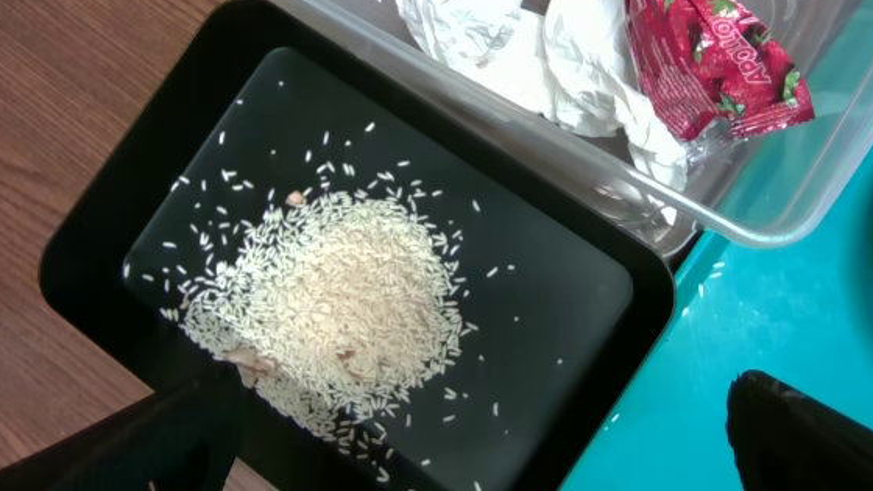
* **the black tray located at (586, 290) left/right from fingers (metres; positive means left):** -0.051
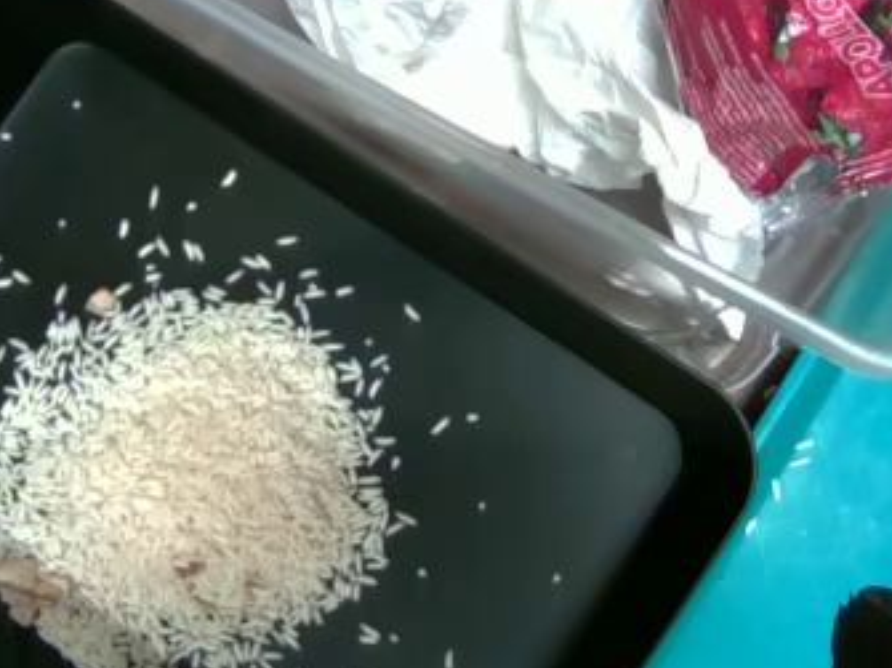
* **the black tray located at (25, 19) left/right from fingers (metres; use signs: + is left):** 0.129
